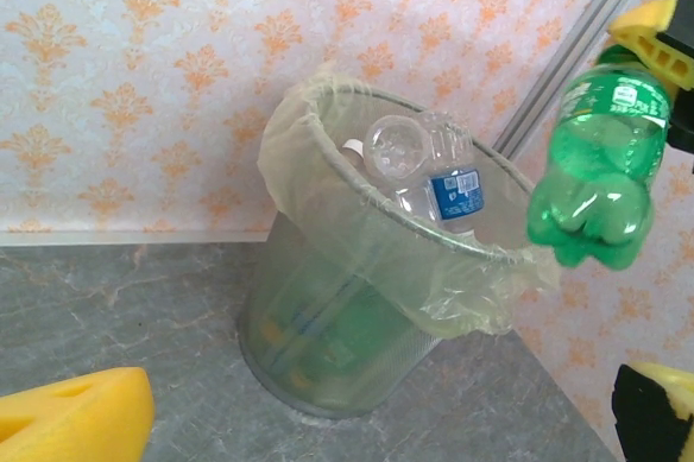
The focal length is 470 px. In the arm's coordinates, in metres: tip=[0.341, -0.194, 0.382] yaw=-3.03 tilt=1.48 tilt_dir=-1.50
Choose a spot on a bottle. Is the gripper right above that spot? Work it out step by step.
Bottle: at (590, 208)
Going straight down, the gripper lands: below the image
Offset right in the image ≈ 0.110 m
Offset up in the image ≈ 0.139 m
Image right, in the arm's axes = (cos(yaw), sin(yaw)) = (cos(-3.03), sin(-3.03)) = (-0.994, -0.111)
Image up, in the arm's axes = (-sin(yaw), cos(yaw)) = (0.111, -0.994)
Move = offset right × image right + offset up × image up = 0.110 × (-0.994, -0.111) + 0.139 × (0.111, -0.994) = (-0.094, -0.150) m
Goal = tip + move = (0.341, -0.194) + (-0.094, -0.150) = (0.247, -0.344) m
Length of the move = √((-0.094)² + (-0.150)²) = 0.177 m
Lined up (within 0.02 m)? 0.177 ≥ 0.02, so no
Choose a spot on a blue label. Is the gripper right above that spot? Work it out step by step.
Blue label: at (458, 191)
Going straight down, the gripper lands: below the image
Offset right in the image ≈ 0.148 m
Offset up in the image ≈ 0.386 m
Image right, in the arm's axes = (cos(yaw), sin(yaw)) = (cos(-3.03), sin(-3.03)) = (-0.994, -0.111)
Image up, in the arm's axes = (-sin(yaw), cos(yaw)) = (0.111, -0.994)
Move = offset right × image right + offset up × image up = 0.148 × (-0.994, -0.111) + 0.386 × (0.111, -0.994) = (-0.104, -0.400) m
Goal = tip + move = (0.341, -0.194) + (-0.104, -0.400) = (0.237, -0.594) m
Length of the move = √((-0.104)² + (-0.400)²) = 0.413 m
Lined up (within 0.02 m)? 0.413 ≥ 0.02, so no
